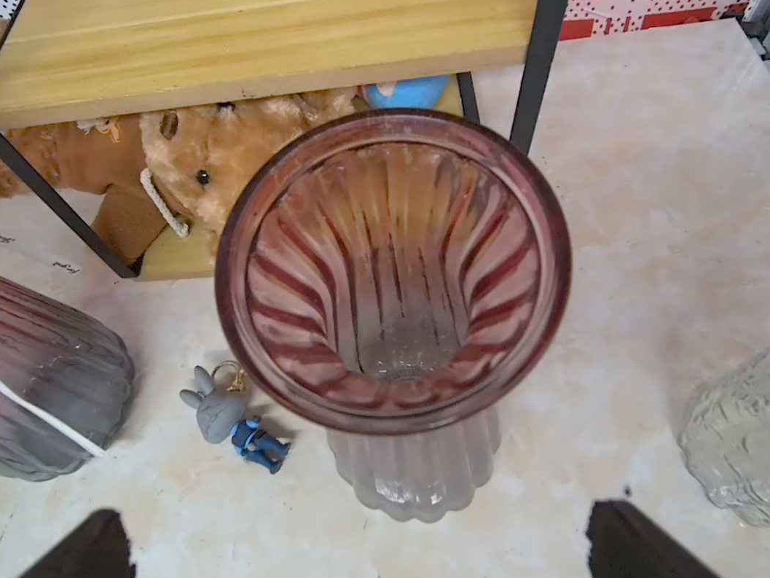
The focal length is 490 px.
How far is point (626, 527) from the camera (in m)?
0.085
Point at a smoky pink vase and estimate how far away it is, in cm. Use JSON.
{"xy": [392, 267], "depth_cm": 19.1}
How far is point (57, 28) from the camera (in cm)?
27.8
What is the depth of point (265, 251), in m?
0.152
